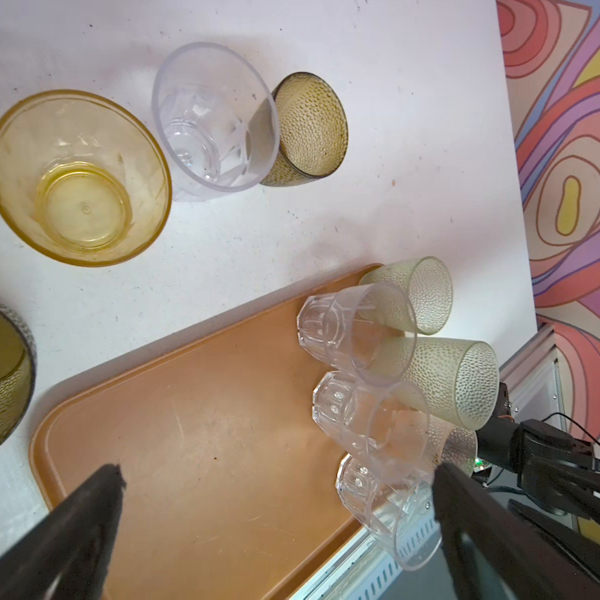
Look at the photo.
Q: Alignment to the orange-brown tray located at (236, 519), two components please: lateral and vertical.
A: 0.036 m to the left, 0.232 m down
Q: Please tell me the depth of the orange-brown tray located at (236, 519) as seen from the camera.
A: 0.317 m
